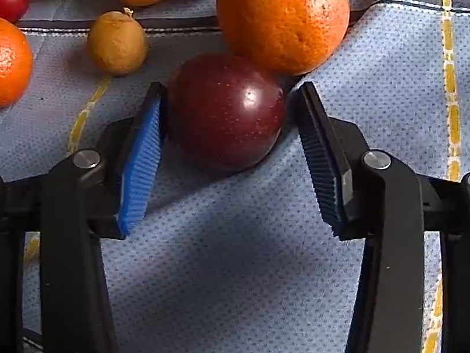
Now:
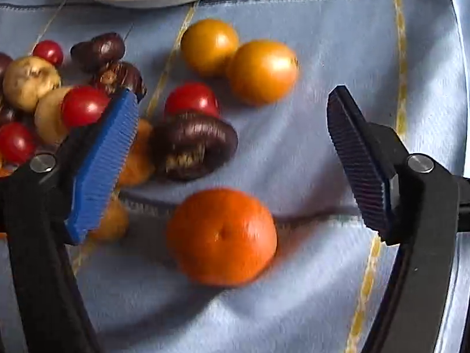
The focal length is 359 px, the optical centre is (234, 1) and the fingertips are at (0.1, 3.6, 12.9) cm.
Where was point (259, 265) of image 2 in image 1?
[337, 37]
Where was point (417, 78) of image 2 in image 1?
out of view
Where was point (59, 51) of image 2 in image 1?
out of view
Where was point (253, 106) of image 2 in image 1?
out of view
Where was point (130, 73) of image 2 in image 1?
out of view
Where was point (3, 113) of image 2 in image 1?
out of view
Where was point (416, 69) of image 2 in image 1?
out of view
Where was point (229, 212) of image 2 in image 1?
out of view
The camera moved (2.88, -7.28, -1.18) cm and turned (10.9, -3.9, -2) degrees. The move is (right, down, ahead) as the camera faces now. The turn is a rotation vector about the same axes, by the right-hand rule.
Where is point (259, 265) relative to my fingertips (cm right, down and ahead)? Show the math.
In image 1: (337, 37)
Lens distortion: too large to triangulate
Estimated depth ≈ 11.9 cm
Right of the camera ≈ 1.0 cm
Down from the camera ≈ 10.9 cm
From the fingertips = (right, down, depth) − fingertips = (1.0, 10.9, 11.9) − (0.1, 3.6, 12.9) = (0.9, 7.3, -1.0) cm
Between the fingers? no
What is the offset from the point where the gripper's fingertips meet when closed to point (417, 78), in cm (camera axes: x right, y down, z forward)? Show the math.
In image 1: out of view, so can't triangulate
Estimated depth ≈ 18.0 cm
Right of the camera ≈ 10.3 cm
Down from the camera ≈ 4.3 cm
From the fingertips = (right, down, depth) − fingertips = (10.3, 4.3, 18.0) − (0.1, 3.6, 12.9) = (10.2, 0.7, 5.1) cm
Between the fingers? no
